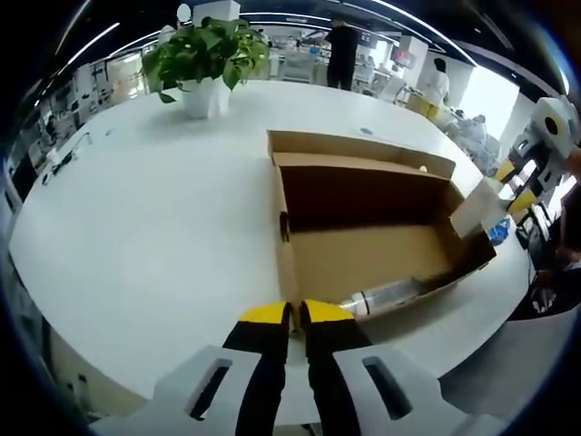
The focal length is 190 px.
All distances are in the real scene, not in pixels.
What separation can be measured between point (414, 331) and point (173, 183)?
425 mm

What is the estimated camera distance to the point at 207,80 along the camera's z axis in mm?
351

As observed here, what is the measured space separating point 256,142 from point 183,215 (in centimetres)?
22.6

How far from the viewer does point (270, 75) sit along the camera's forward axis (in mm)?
2447

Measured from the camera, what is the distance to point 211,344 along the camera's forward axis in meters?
0.148

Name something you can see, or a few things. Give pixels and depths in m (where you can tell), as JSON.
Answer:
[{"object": "potted plant", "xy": [204, 54]}, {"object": "open brown shoe box", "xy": [363, 254], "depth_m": 0.235}, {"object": "silver tube", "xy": [390, 292], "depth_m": 0.178}, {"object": "carton", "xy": [477, 209]}]

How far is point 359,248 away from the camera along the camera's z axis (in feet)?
0.792

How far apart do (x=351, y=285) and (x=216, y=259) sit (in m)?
0.162

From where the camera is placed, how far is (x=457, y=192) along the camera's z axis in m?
0.230

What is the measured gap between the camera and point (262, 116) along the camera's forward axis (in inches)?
18.91

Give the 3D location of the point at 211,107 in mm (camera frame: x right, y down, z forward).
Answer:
(-238, -302, 433)

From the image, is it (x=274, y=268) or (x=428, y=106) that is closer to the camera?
(x=274, y=268)

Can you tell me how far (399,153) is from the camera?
1.220 feet

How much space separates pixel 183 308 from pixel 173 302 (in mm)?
14

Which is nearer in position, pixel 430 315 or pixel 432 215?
pixel 430 315

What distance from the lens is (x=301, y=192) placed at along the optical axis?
22.2 centimetres

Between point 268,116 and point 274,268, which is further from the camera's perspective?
point 268,116

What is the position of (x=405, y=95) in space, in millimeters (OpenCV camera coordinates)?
(2059, -2300, 2691)
